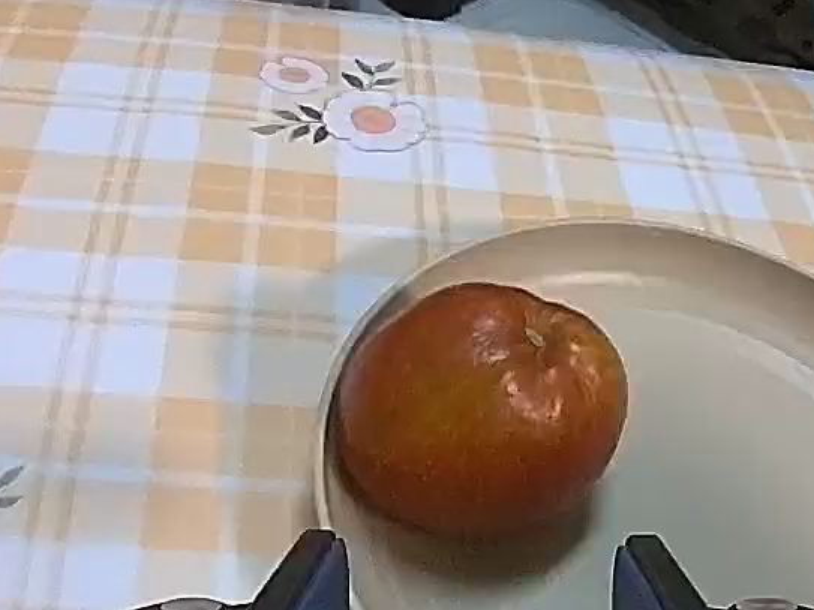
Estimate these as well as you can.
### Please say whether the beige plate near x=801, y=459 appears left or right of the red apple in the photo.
right

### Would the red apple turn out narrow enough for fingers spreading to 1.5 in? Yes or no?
no

